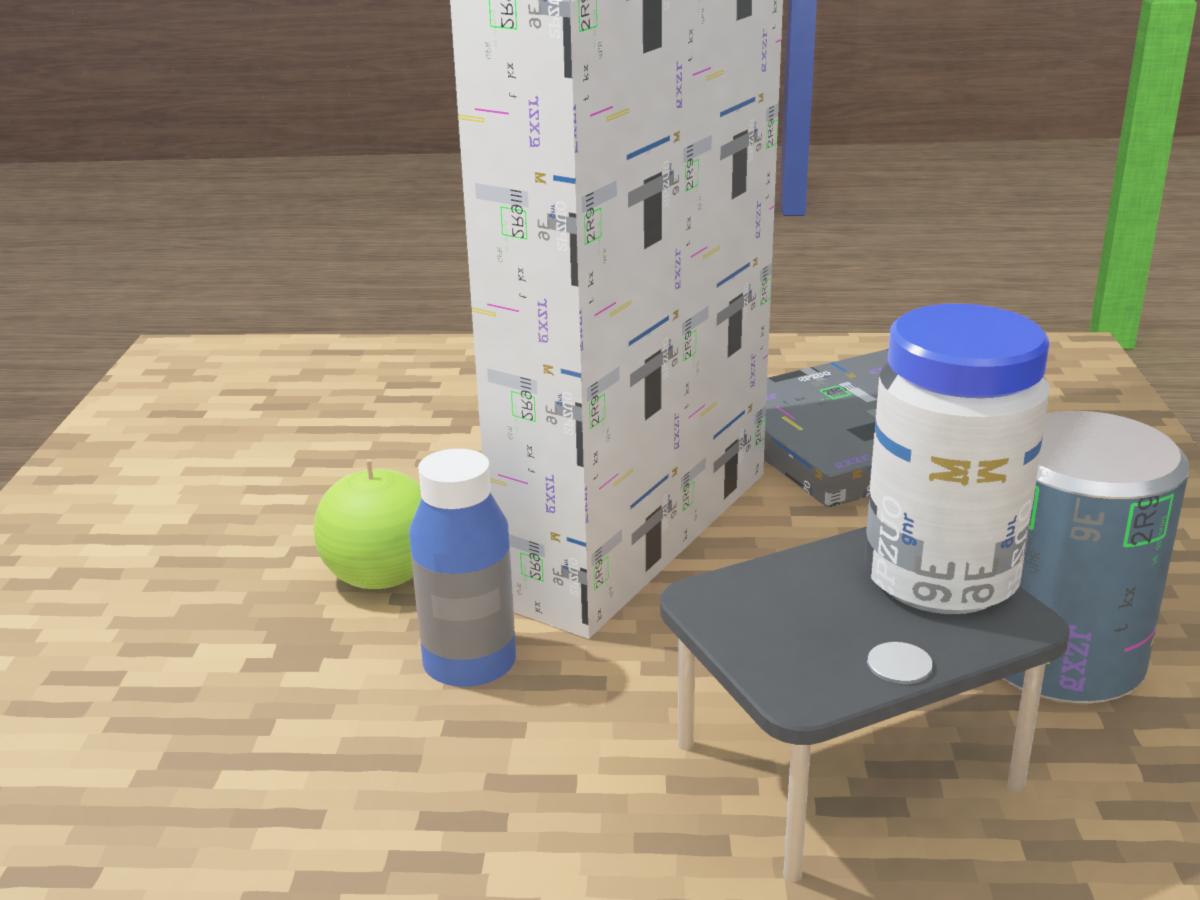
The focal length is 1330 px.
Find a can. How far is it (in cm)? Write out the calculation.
Pixel: (1102, 548)
Endpoints: (1076, 703), (1121, 417)
Apparent size = √((1121 - 1076)² + (703 - 417)²) = 290 px
Real size ≈ 12.4 cm
Depth = focal length · real size / apparent size = 1330 · 12.4 / 290 = 56.9 cm
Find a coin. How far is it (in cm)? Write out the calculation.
Pixel: (900, 663)
Endpoints: (868, 663), (932, 663)
Apparent size = 932 - 868 = 64 px
Real size ≈ 2.3 cm
Depth = focal length · real size / apparent size = 1330 · 2.3 / 64 = 47.8 cm
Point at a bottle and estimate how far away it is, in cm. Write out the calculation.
Pixel: (462, 572)
Endpoints: (451, 449), (472, 685)
Apparent size = √((472 - 451)² + (685 - 449)²) = 237 px
Real size ≈ 10.8 cm
Depth = focal length · real size / apparent size = 1330 · 10.8 / 237 = 60.6 cm
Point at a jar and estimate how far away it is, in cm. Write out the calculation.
Pixel: (956, 456)
Endpoints: (930, 611), (976, 305)
Apparent size = √((976 - 930)² + (611 - 305)²) = 309 px
Real size ≈ 11.6 cm
Depth = focal length · real size / apparent size = 1330 · 11.6 / 309 = 49.9 cm
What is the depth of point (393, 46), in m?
3.633
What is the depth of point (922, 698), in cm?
46.7
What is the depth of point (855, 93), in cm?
370.4
